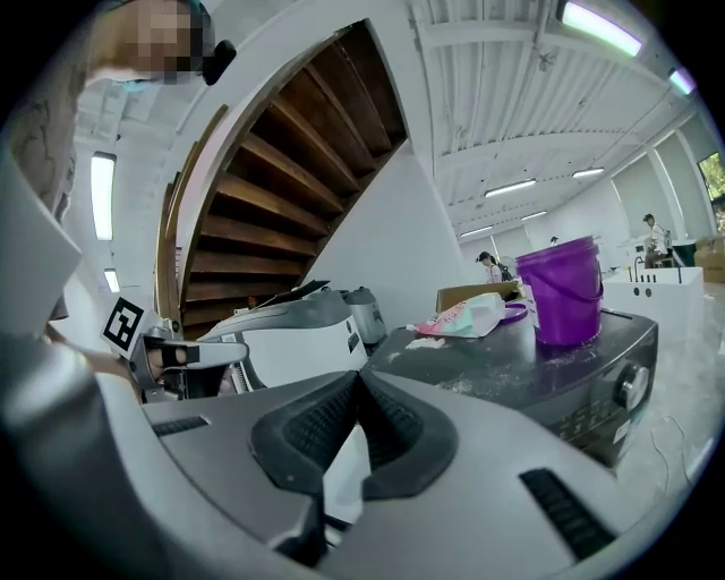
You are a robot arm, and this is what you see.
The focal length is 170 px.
camera depth of point (419, 155):
1.6 m
camera depth of point (230, 274):
1.2 m
camera depth of point (403, 133):
1.4 m
